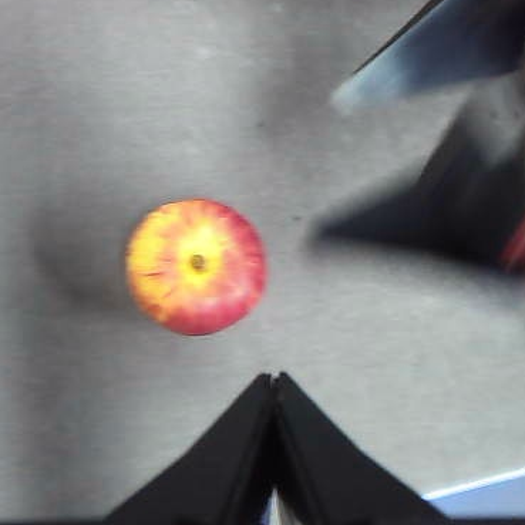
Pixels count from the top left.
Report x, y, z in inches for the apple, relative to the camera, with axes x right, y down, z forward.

(-1.5, -0.2, 12.4)

